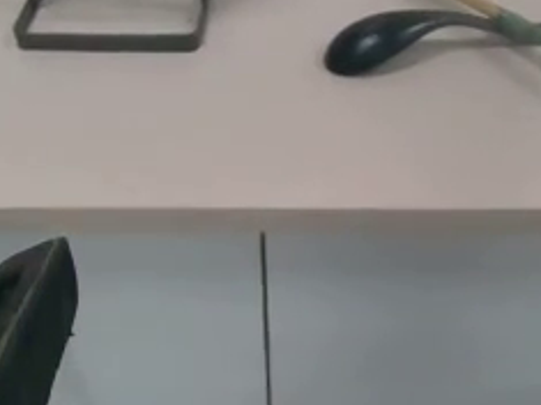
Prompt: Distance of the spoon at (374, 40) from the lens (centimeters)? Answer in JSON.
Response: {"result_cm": 44.4}

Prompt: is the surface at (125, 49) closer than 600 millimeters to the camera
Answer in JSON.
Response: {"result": true}

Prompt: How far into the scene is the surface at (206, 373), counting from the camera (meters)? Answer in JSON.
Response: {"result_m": 0.494}

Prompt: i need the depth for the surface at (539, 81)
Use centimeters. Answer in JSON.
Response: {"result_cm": 45.2}

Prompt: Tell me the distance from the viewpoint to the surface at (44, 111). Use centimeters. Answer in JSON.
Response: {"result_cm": 42.1}

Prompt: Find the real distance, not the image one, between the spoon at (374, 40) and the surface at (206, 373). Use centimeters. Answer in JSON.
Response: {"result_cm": 23.5}

